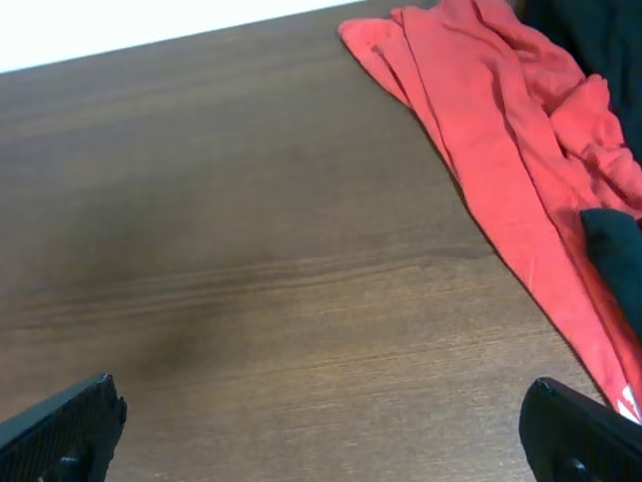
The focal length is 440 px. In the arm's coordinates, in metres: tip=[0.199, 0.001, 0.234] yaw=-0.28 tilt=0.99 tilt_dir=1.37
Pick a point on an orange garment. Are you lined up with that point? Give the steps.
Orange garment: at (503, 99)
Where the gripper would land if lowered vertically: (361, 474)
Error right in the picture ≈ 0.159 m
Error up in the picture ≈ 0.335 m
Picture right, in the arm's axes = (cos(yaw), sin(yaw)) = (cos(-0.28), sin(-0.28)) = (0.961, -0.276)
Picture up, in the arm's axes = (-sin(yaw), cos(yaw)) = (0.276, 0.961)
Move = error right * picture right + error up * picture up = 0.159 * (0.961, -0.276) + 0.335 * (0.276, 0.961) = (0.245, 0.278) m
New position = tip + move = (0.199, 0.001) + (0.245, 0.278) = (0.444, 0.279) m
Length of the move = sqrt(0.245^2 + 0.278^2) = 0.371 m
Lined up (within 0.02 m)? 0.371 >= 0.02, so no
